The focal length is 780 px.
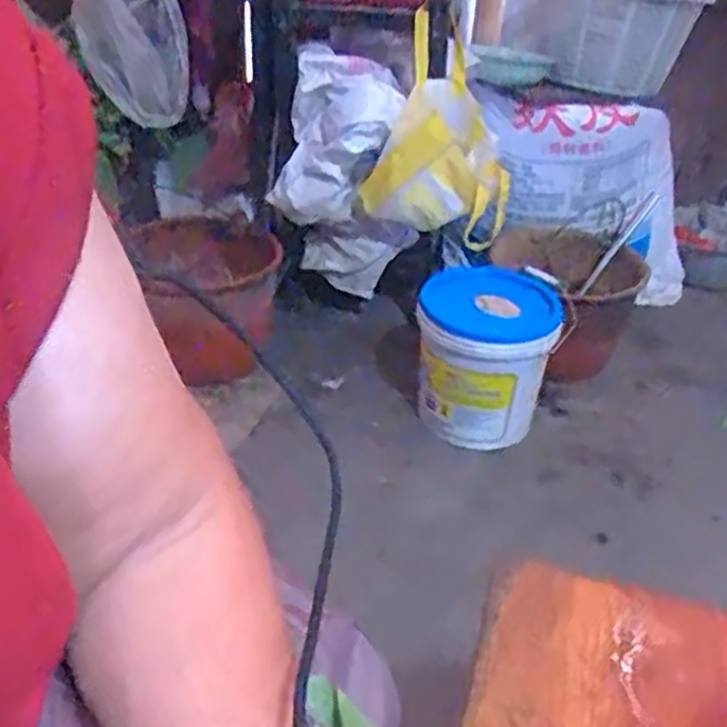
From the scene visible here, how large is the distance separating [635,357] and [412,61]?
627 mm

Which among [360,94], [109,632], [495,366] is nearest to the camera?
[109,632]

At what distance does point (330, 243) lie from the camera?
1.49 metres

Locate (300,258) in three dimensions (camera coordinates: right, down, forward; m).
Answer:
(-0.128, -0.211, 1.559)

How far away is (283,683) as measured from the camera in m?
0.30

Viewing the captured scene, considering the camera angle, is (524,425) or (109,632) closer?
(109,632)

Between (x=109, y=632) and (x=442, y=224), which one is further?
(x=442, y=224)

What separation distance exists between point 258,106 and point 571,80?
63.6cm

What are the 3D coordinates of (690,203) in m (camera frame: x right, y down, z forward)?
(0.750, -0.366, 1.781)

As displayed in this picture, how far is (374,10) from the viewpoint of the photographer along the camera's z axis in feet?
4.28

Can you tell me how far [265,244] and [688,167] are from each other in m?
0.88

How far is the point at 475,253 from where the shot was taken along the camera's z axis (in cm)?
136.8

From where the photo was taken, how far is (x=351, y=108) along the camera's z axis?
1331 mm

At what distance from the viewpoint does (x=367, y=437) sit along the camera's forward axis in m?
1.59

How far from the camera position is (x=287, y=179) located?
4.748ft

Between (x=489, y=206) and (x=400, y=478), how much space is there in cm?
55.9

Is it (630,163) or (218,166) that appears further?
(218,166)

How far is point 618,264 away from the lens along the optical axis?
1.50 meters

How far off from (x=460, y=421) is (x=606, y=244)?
19.46 inches

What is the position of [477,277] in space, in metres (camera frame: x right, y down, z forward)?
(0.194, -0.146, 1.320)

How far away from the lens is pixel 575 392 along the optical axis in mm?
1394

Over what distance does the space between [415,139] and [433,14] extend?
0.21m

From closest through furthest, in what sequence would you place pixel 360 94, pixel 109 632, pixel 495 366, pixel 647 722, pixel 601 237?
pixel 109 632 < pixel 647 722 < pixel 495 366 < pixel 360 94 < pixel 601 237
